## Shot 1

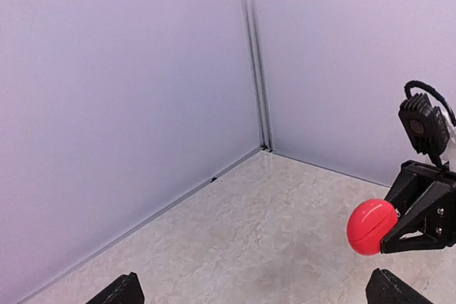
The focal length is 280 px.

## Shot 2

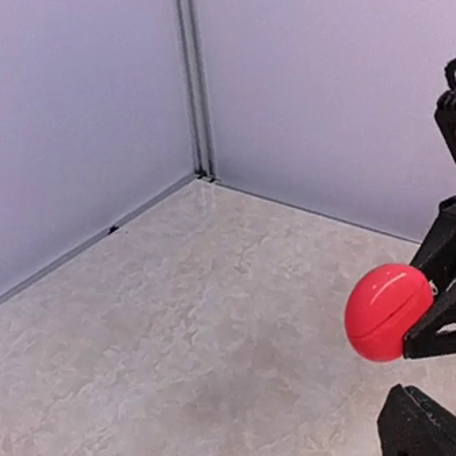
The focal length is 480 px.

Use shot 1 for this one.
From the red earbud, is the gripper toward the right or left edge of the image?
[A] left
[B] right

[A]

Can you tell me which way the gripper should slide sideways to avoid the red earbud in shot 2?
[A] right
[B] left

[B]

